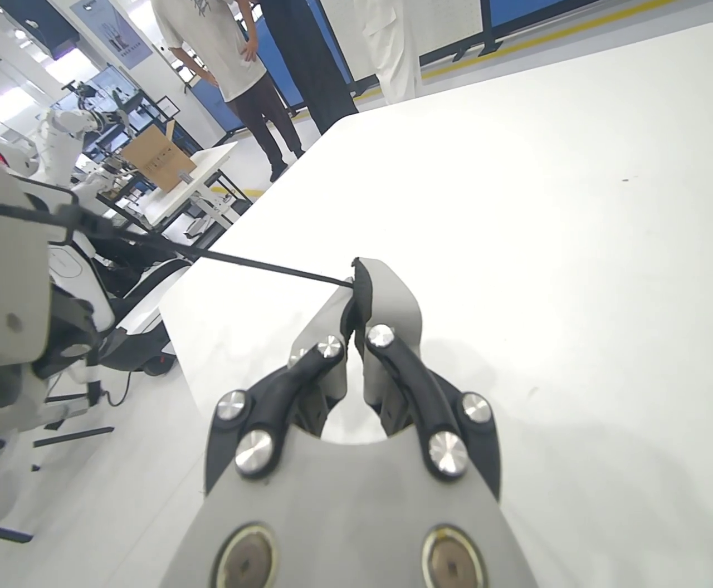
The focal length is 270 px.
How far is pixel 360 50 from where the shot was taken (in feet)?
7.08

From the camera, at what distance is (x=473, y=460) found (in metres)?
0.06

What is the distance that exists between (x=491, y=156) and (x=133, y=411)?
6.743ft

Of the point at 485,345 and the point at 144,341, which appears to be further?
the point at 144,341

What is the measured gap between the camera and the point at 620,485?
111mm

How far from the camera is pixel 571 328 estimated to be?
154 millimetres

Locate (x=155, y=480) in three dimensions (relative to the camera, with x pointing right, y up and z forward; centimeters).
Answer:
(-92.2, -89.5, 109.7)

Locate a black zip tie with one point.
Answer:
[263,265]

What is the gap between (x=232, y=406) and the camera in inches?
2.69

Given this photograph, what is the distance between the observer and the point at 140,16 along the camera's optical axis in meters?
3.11

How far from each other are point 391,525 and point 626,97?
0.38 m

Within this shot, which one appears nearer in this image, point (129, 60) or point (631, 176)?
point (631, 176)

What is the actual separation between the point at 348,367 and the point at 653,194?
0.830ft

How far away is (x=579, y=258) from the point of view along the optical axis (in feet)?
0.57

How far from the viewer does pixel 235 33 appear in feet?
4.94

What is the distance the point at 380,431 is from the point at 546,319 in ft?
0.43

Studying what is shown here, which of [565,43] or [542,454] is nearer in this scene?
[542,454]

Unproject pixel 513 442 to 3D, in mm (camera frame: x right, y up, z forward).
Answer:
(81, -87, 135)
